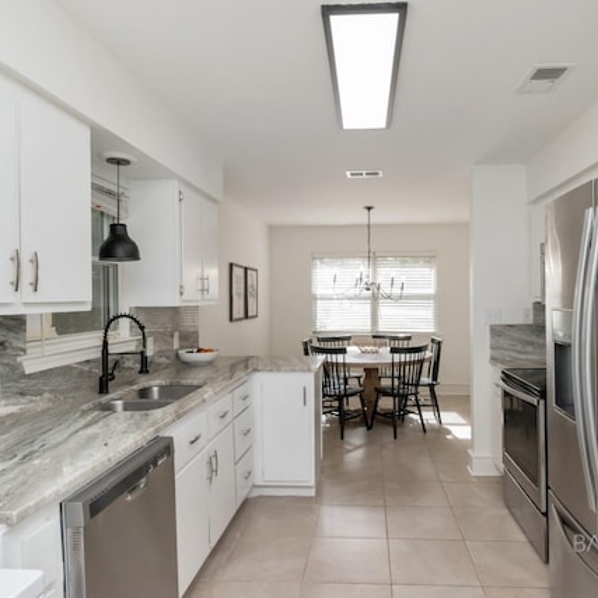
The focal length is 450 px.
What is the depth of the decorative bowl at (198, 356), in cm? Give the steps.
Edges: (177, 356), (217, 356)
Real size ≈ 29.7 cm
Size in the image = 217 − 177 = 40 px
Depth = focal length × real size ÷ size in the image = 450 × 29.7 ÷ 40 = 334.1 cm
